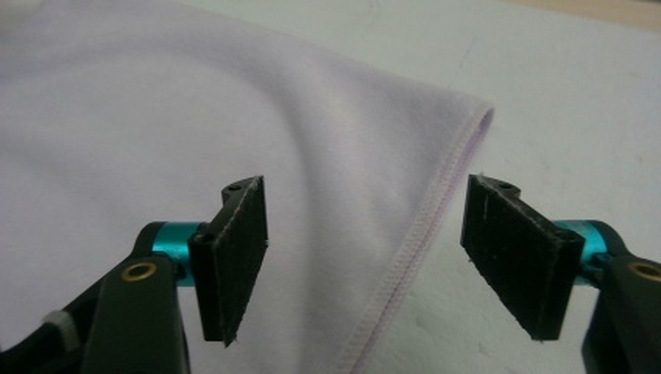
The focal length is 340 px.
the stitched hem seen at x=413, y=257 distance to camera	147 mm
camera depth of the spot at x=119, y=100	222 mm
the spot at x=279, y=192 ↔ the stitched hem seen at x=413, y=257 distance	72 mm
farther from viewpoint the spot at x=122, y=84 vs the spot at x=279, y=192	the spot at x=122, y=84
the spot at x=413, y=128 depth (from camera)	186 mm
the spot at x=441, y=304 → the spot at x=454, y=21 length	197 mm
line length the spot at x=413, y=128 to the spot at x=122, y=84	197 mm
